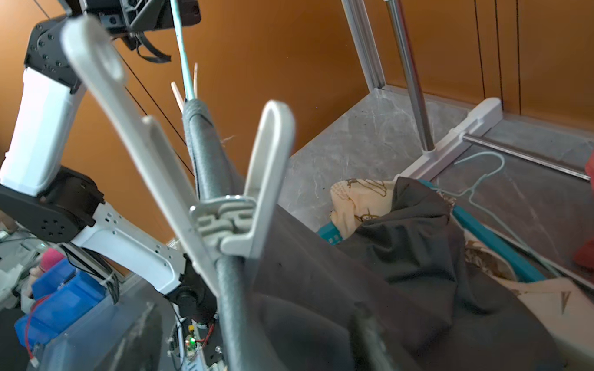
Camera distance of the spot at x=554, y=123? ~64.6 cm
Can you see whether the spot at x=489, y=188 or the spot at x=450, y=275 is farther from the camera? the spot at x=489, y=188
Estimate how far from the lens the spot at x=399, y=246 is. ~42.7 cm
